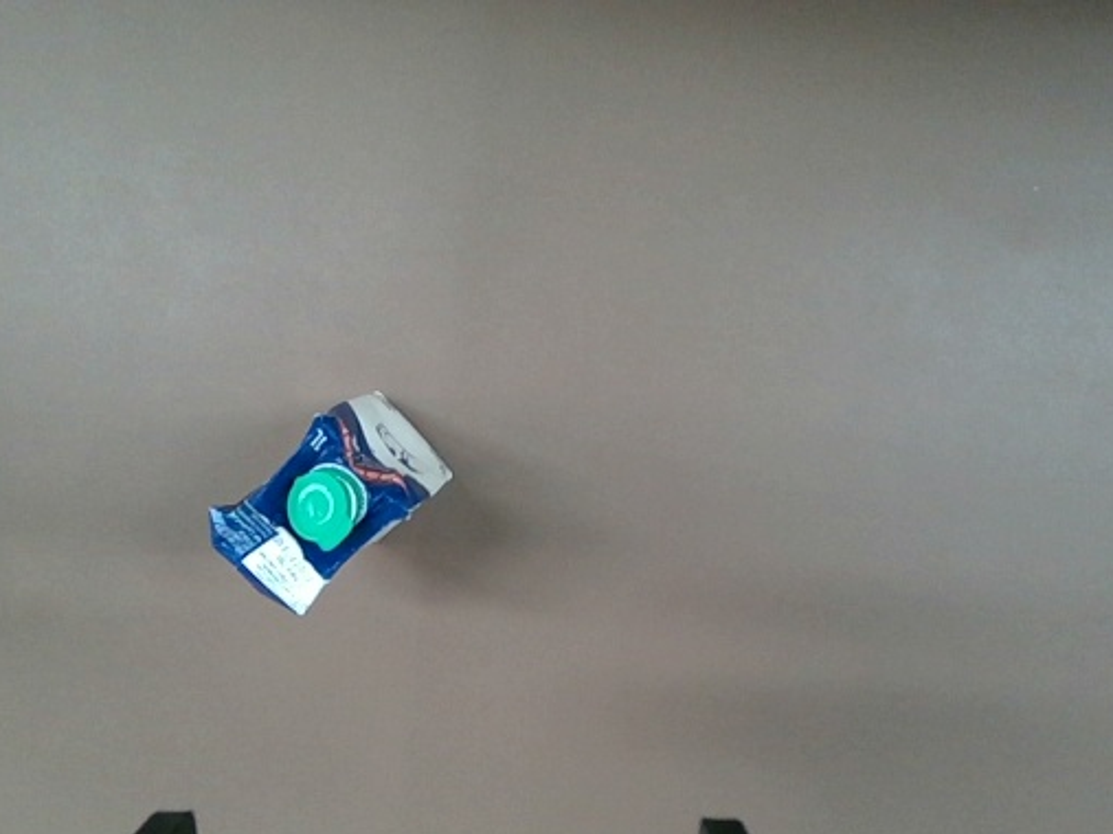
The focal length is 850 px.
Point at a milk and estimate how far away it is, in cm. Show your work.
Pixel: (330, 510)
Opposite edges: (289, 460), (367, 546)
Apparent size = sqrt((367 - 289)^2 + (546 - 460)^2) = 116 px
Actual size: about 5.2 cm
Depth = focal length * actual size / apparent size = 850 * 5.2 / 116 = 38.1 cm
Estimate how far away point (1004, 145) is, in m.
0.526
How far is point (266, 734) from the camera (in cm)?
60.7
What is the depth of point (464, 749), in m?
0.606
